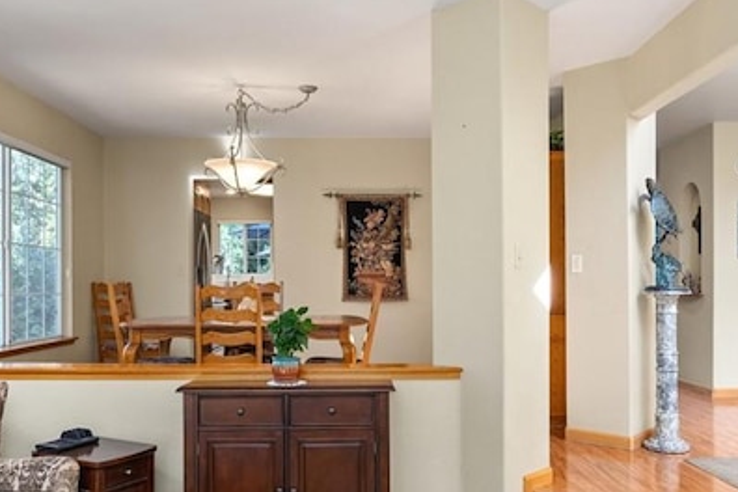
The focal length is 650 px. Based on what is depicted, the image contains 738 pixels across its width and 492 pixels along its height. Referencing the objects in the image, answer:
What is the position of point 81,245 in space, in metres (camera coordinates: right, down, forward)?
(-2.60, 0.00, 5.92)

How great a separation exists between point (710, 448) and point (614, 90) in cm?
229

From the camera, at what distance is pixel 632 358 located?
13.2 ft

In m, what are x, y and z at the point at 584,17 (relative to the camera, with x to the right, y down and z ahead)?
(1.14, -1.21, 3.50)

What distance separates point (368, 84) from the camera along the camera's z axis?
15.7 ft

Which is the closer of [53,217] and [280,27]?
[280,27]

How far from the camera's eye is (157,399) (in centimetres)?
326

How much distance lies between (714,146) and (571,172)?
7.22 ft

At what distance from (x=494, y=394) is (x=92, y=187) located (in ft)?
15.4

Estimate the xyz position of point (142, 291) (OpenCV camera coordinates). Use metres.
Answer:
(-2.26, 0.46, 6.53)

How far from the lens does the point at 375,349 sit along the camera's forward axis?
262 inches

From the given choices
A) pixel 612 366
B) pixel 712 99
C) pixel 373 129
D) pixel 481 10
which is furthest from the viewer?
pixel 373 129

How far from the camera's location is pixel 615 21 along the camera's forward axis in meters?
3.54

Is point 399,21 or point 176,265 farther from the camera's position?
point 176,265

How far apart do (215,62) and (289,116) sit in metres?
1.55

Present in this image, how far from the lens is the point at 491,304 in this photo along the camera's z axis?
3.11 metres

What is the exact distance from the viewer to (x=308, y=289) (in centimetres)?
661

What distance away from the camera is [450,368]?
3.19 metres

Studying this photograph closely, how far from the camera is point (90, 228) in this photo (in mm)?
6165

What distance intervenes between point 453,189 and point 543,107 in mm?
638

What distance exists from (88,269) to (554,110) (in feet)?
14.3

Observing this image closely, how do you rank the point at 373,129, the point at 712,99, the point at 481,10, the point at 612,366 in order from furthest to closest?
the point at 373,129 → the point at 712,99 → the point at 612,366 → the point at 481,10

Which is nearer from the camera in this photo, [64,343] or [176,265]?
[64,343]
